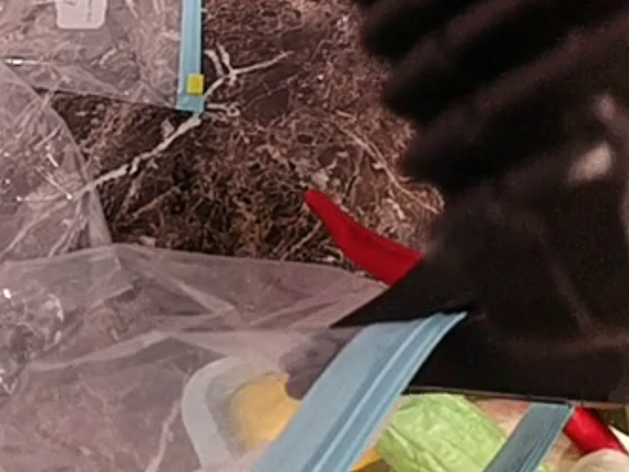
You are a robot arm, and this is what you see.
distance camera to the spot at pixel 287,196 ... 37.9 cm
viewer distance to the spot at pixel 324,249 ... 37.1 cm
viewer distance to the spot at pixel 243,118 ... 39.4 cm
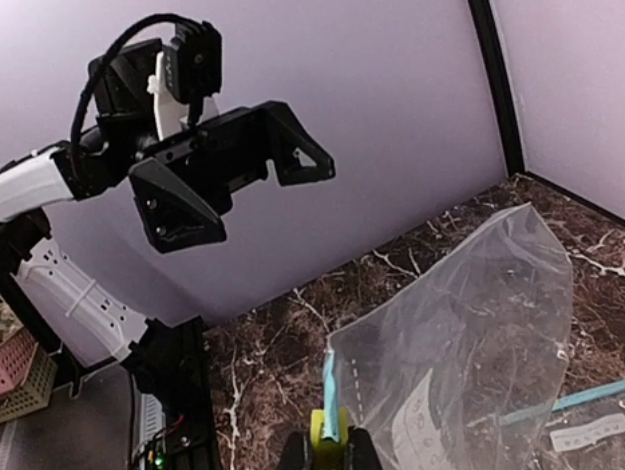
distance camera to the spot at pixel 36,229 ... 54.3 cm
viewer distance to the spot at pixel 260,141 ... 35.1 cm
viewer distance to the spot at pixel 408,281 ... 73.3 cm
